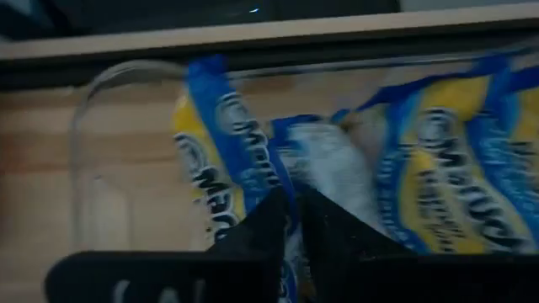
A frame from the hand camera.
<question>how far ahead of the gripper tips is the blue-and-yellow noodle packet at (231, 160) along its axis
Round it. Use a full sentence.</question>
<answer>The forward offset of the blue-and-yellow noodle packet at (231, 160) from the gripper's fingertips along the gripper's pointing direction is 3 cm.</answer>
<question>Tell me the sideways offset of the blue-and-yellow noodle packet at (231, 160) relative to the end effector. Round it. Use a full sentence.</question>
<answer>The left/right displacement of the blue-and-yellow noodle packet at (231, 160) relative to the tool tip is 3 cm left.</answer>
